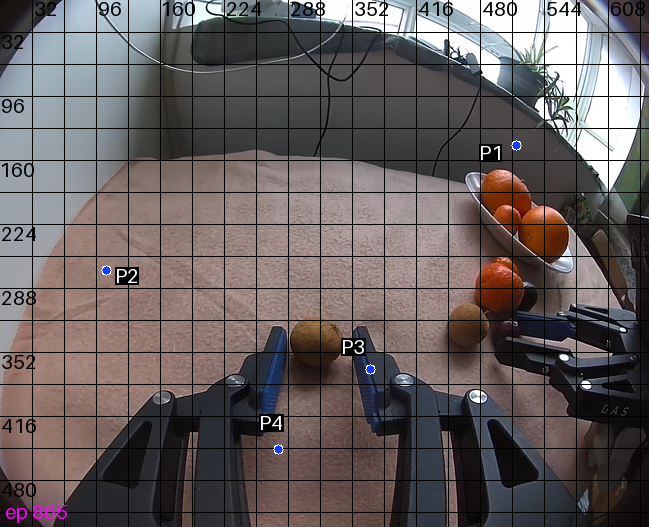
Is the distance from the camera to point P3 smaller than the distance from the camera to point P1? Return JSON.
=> {"result": true}
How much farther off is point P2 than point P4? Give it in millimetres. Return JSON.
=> {"result_mm": 42}
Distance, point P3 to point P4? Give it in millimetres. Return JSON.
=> {"result_mm": 55}
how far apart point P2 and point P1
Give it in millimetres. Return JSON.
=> {"result_mm": 734}
